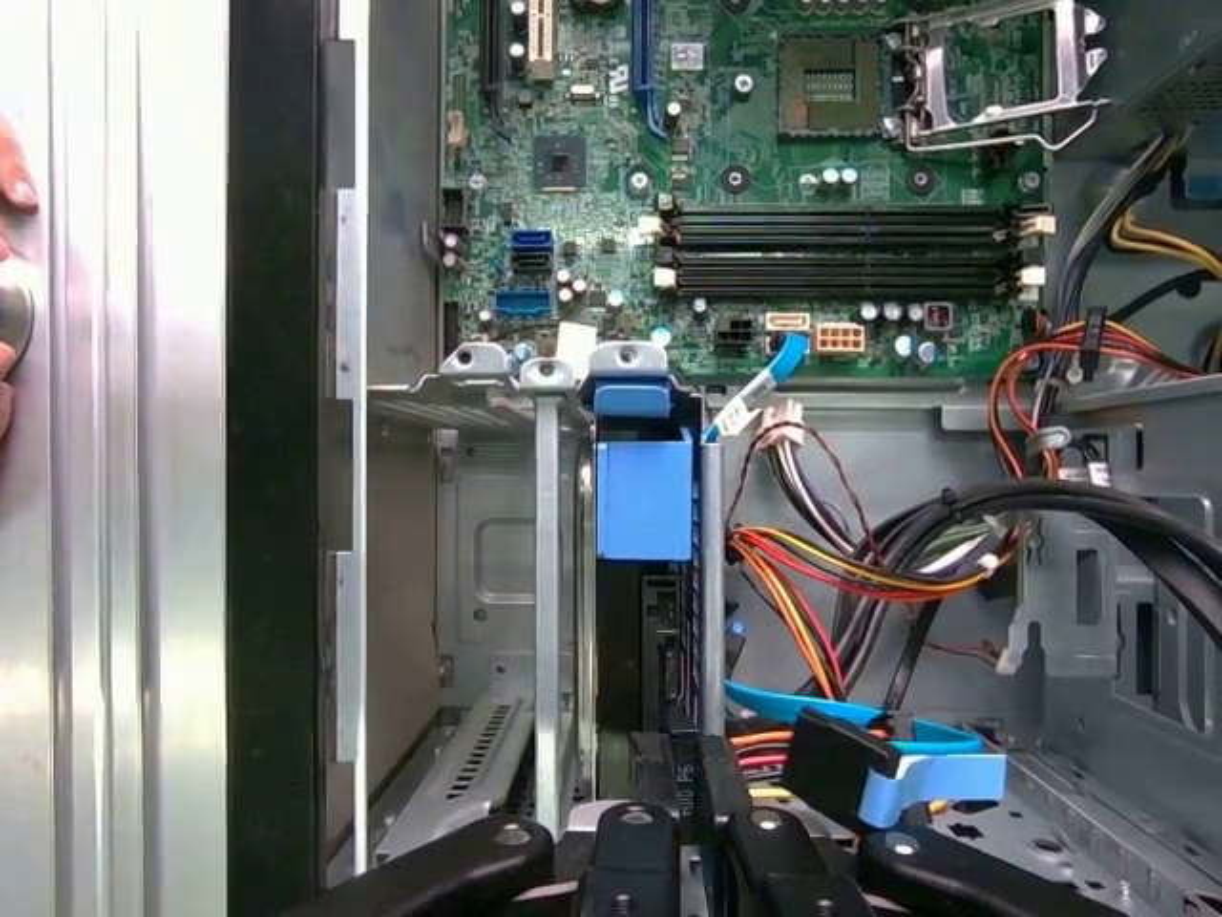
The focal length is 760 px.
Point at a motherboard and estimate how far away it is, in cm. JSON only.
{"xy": [690, 176], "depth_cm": 30.9}
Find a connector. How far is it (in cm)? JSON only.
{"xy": [837, 339], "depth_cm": 29.9}
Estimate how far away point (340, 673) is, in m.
0.16
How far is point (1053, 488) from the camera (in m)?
0.24
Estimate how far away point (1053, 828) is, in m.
0.23
